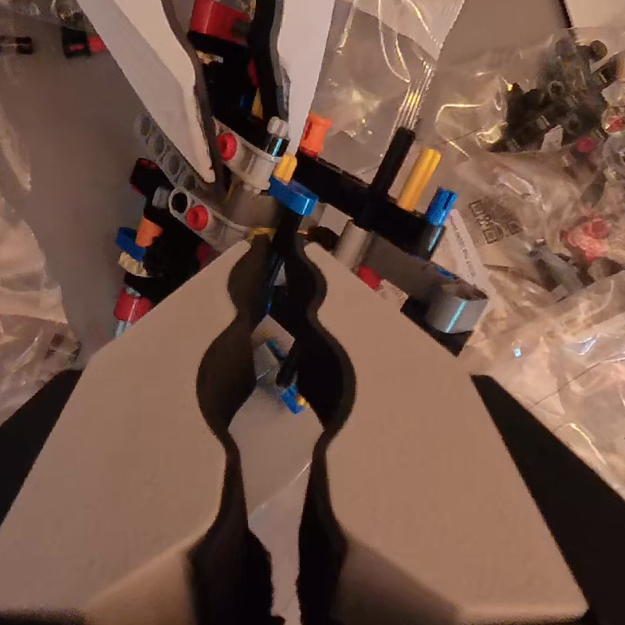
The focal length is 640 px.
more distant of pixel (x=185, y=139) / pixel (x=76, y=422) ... pixel (x=185, y=139)
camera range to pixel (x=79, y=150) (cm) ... 20.1
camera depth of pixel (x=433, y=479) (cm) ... 7.9
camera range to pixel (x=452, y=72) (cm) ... 25.0
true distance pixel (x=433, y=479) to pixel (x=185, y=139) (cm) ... 9.2
